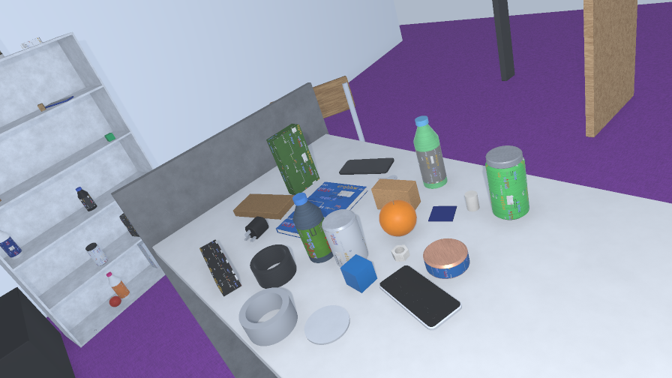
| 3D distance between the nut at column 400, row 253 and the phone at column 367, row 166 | 40 cm |
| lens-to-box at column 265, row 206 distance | 123 cm |
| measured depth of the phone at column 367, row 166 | 127 cm |
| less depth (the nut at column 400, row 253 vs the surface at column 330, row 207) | the nut at column 400, row 253 |
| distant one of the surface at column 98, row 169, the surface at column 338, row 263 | the surface at column 98, row 169 |
